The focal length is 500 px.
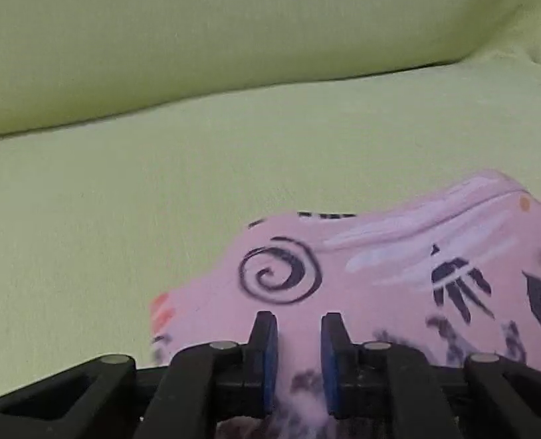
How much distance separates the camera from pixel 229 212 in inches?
11.79

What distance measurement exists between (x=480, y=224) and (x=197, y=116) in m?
0.315

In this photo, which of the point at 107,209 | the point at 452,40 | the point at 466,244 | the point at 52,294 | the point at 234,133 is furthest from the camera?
the point at 452,40

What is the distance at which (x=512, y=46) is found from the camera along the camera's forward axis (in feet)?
1.826

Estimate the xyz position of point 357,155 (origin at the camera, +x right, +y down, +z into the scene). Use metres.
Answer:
(0.061, -0.045, 0.344)

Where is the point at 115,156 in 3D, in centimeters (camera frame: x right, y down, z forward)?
(-13.1, -5.3, 40.3)

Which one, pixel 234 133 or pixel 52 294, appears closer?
pixel 52 294

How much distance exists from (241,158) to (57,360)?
7.84 inches

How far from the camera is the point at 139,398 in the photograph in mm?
91

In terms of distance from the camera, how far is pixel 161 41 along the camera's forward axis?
1.524 feet

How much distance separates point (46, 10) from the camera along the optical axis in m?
0.426

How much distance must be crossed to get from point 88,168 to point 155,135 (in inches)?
2.73

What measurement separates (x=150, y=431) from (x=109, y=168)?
0.341 m

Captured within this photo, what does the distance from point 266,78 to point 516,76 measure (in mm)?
280

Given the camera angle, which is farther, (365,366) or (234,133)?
(234,133)

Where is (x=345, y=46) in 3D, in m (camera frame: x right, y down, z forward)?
(0.079, -0.186, 0.504)

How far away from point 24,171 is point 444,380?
0.414m

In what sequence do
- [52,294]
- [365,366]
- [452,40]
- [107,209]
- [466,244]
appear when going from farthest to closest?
[452,40] → [107,209] → [52,294] → [466,244] → [365,366]

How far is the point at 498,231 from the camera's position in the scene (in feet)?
0.640

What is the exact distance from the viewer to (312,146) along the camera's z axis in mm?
362

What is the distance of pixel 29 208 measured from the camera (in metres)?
0.346

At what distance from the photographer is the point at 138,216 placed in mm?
311
